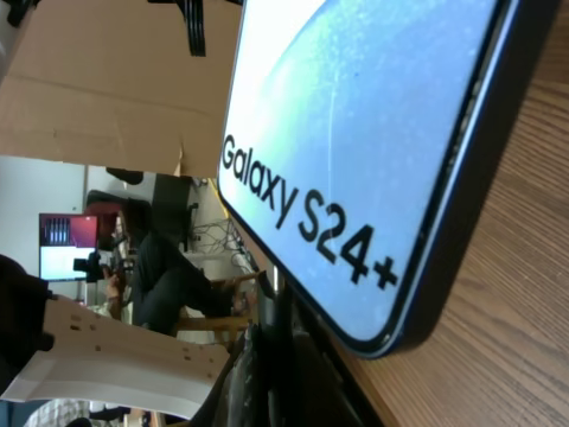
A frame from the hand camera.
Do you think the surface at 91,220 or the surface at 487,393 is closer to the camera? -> surface at 487,393
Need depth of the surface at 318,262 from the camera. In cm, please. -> 6.4
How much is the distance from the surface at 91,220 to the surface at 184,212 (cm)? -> 81.2
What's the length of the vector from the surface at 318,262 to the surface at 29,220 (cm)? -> 404.6
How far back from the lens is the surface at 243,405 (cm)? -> 6.1
